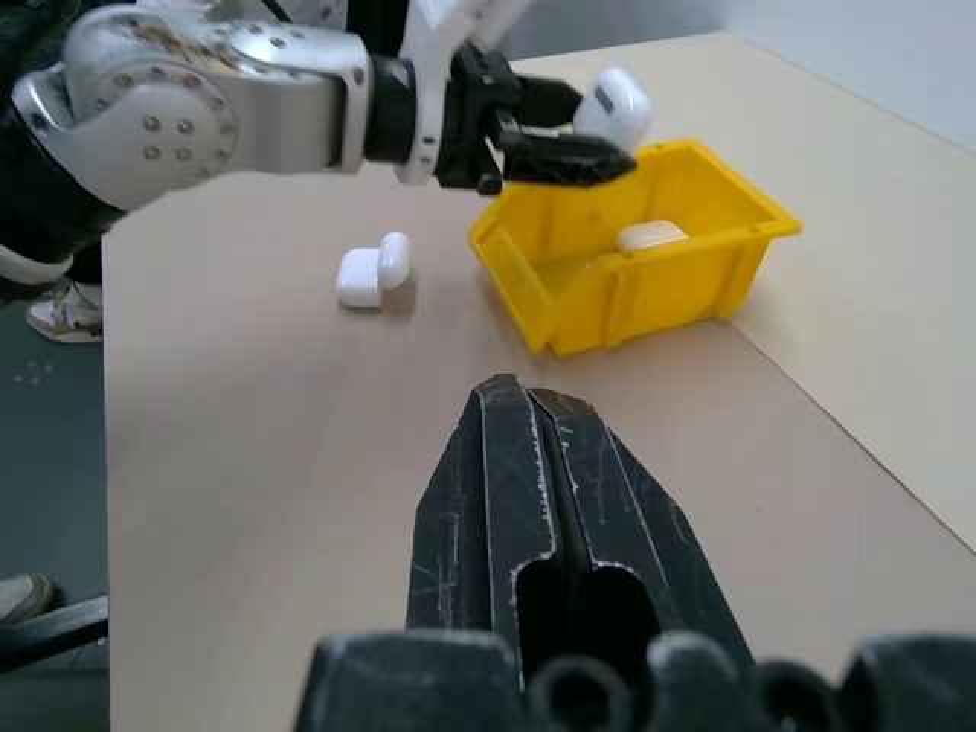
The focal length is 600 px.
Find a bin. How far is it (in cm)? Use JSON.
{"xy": [577, 293], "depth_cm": 33.3}
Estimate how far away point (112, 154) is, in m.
0.235
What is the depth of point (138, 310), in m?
0.407
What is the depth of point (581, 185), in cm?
31.5
